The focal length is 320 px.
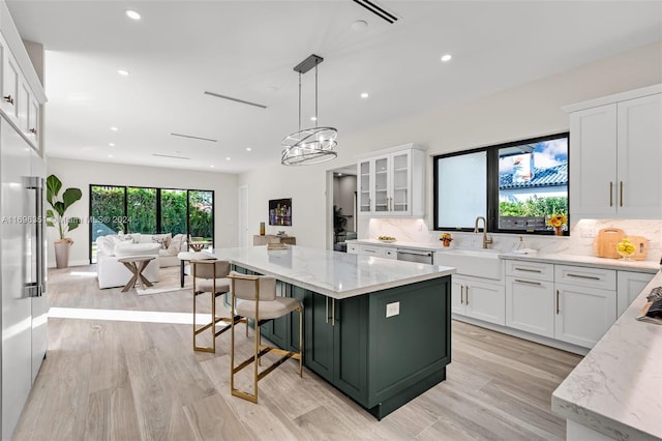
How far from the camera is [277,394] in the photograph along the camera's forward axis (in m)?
2.35

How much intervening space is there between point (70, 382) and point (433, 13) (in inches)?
161

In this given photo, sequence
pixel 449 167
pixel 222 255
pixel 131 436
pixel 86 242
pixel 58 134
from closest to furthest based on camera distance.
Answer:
1. pixel 131 436
2. pixel 222 255
3. pixel 449 167
4. pixel 58 134
5. pixel 86 242

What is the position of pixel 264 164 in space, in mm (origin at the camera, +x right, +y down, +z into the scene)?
(-1918, -1621, 9078)

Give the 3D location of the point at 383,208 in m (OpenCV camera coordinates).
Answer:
(0.85, -0.19, 5.11)

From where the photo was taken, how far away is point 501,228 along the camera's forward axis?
4062 mm

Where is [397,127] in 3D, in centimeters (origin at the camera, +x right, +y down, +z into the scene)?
(110, -153, 521)

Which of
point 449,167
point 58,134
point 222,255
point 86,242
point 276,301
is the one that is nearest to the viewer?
point 276,301

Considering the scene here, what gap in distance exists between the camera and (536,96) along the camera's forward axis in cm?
364

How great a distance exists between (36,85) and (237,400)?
114 inches

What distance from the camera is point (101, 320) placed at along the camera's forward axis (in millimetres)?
4070

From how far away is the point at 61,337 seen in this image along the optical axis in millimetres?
3471

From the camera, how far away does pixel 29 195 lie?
2271 mm

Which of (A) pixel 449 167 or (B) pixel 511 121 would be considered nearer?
(B) pixel 511 121

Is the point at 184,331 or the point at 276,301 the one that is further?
the point at 184,331

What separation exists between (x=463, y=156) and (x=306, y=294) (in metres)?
3.17

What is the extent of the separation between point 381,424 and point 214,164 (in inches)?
334

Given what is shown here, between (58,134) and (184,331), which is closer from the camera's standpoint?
(184,331)

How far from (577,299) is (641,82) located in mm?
2107

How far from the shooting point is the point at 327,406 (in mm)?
2203

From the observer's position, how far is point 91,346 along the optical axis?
326cm

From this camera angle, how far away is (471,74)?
11.3 feet

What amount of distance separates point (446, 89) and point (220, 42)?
8.57 feet
